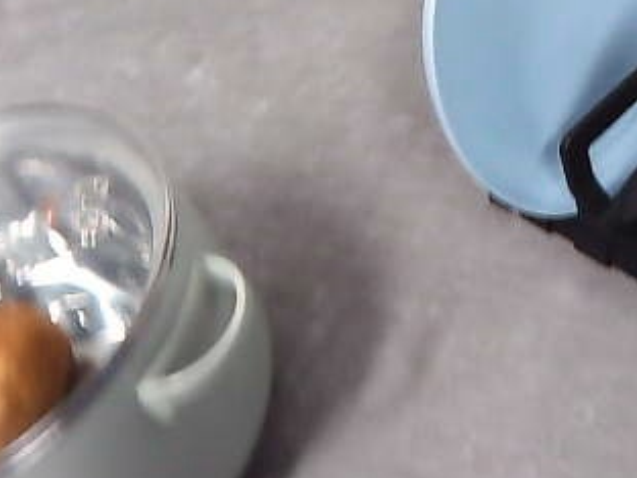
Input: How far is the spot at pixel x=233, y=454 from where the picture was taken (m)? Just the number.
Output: 0.451
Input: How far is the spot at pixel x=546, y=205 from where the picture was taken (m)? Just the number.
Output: 0.490
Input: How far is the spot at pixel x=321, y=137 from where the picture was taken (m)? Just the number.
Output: 0.653
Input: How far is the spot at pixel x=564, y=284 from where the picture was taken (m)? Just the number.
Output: 0.501
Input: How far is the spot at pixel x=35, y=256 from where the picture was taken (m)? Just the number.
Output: 0.550
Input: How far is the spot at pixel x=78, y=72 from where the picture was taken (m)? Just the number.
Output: 0.812
